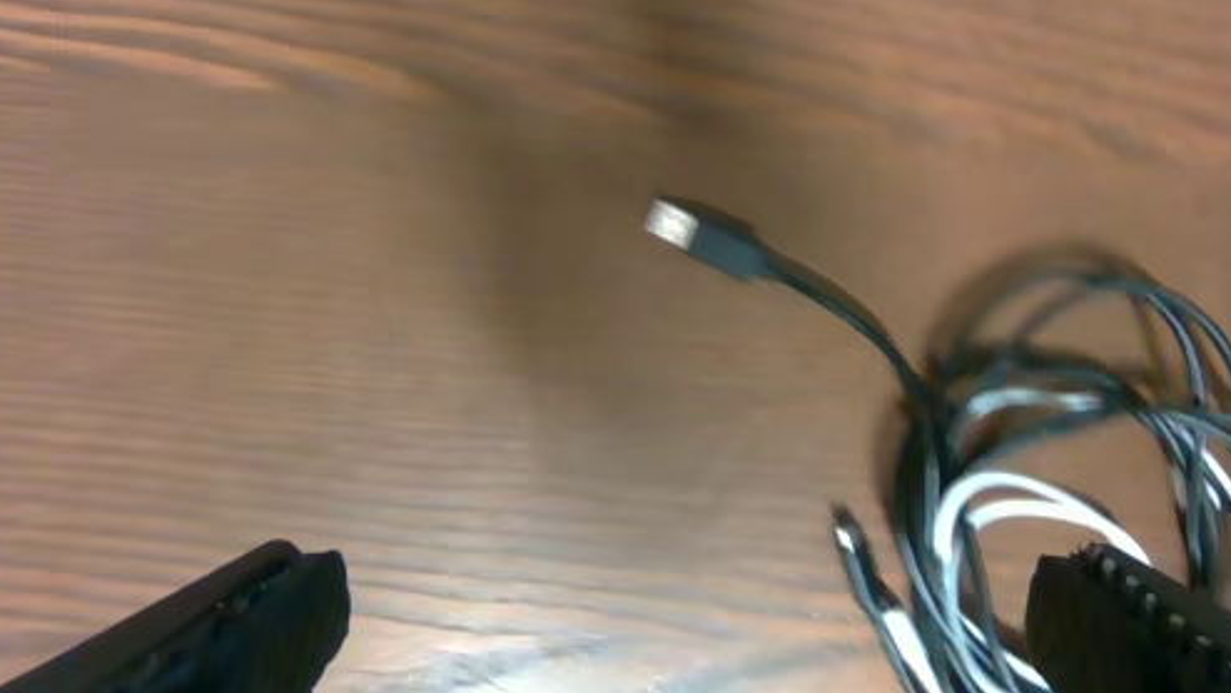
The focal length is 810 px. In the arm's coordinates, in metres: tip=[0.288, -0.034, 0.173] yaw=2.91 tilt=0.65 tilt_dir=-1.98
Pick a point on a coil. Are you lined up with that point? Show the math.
Coil: pixel (1115, 477)
Where the gripper would land, going straight down: (616, 501)
Gap right in the picture ~ 0.182 m
Gap up in the picture ~ 0.008 m
Picture right, in the arm's axes = (cos(yaw), sin(yaw)) = (cos(2.91), sin(2.91)) = (-0.973, 0.230)
Picture up, in the arm's axes = (-sin(yaw), cos(yaw)) = (-0.230, -0.973)
Move = gap right * picture right + gap up * picture up = 0.182 * (-0.973, 0.230) + 0.008 * (-0.230, -0.973) = (-0.179, 0.034) m
New position = tip + move = (0.288, -0.034) + (-0.179, 0.034) = (0.109, 0.000) m
Length of the move = sqrt((-0.179)**2 + 0.034**2) = 0.182 m
Lined up (within 0.02 m)? 0.182 >= 0.02, so no
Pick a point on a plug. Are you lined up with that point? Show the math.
Plug: pixel (701, 233)
Where the gripper would land, going straight down: (616, 501)
Gap right in the picture ~ 0.027 m
Gap up in the picture ~ 0.092 m
Picture right, in the arm's axes = (cos(yaw), sin(yaw)) = (cos(2.91), sin(2.91)) = (-0.973, 0.230)
Picture up, in the arm's axes = (-sin(yaw), cos(yaw)) = (-0.230, -0.973)
Move = gap right * picture right + gap up * picture up = 0.027 * (-0.973, 0.230) + 0.092 * (-0.230, -0.973) = (-0.047, -0.083) m
New position = tip + move = (0.288, -0.034) + (-0.047, -0.083) = (0.241, -0.117) m
Length of the move = sqrt((-0.047)**2 + (-0.083)**2) = 0.095 m
Lined up (within 0.02 m)? 0.095 >= 0.02, so no
